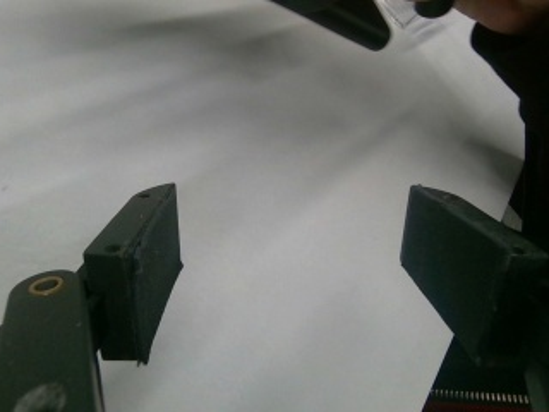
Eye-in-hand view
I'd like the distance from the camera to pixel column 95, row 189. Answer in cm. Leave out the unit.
14.6
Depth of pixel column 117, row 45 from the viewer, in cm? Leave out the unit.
18.2
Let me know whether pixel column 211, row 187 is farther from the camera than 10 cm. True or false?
True
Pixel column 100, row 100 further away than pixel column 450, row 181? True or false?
False
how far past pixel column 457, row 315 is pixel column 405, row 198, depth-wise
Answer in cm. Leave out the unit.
15.9
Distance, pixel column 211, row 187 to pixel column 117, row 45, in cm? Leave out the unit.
8.8
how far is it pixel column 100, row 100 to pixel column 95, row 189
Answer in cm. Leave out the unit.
4.6
